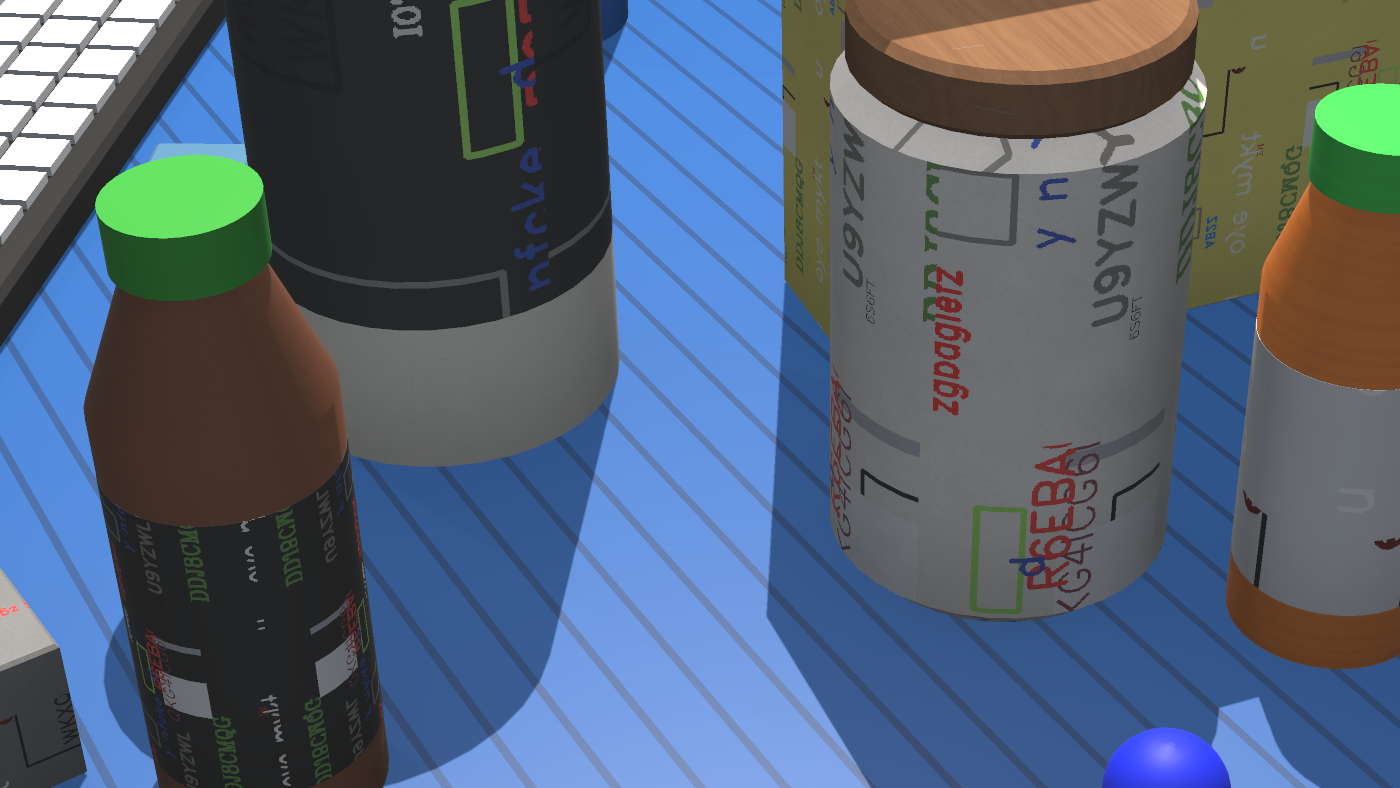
1. What's the depth to the jar at 1009,294?
(1) 52 cm (2) 31 cm
(1)
2. What's the distance to point 1000,51 from the camera position?
(1) 91 cm (2) 27 cm (3) 50 cm (4) 165 cm
(3)
3. I want to know how far point 795,264 is from the camera.
(1) 68 cm (2) 39 cm
(1)
4. I want to know how far point 74,79 is from the camera.
(1) 77 cm (2) 159 cm
(1)
5. What's the distance to the bottle at 229,494 from the camera position?
(1) 47 cm (2) 211 cm (3) 99 cm
(1)
6. what depth is point 763,523 at
(1) 60 cm (2) 108 cm
(1)
7. Straight-line distance, the bottle at 229,494 to point 1000,51?
(1) 5 cm (2) 17 cm (3) 9 cm
(2)
8. From this vantage point, how far off is point 800,606?
(1) 8 cm (2) 58 cm (3) 15 cm (4) 29 cm
(2)
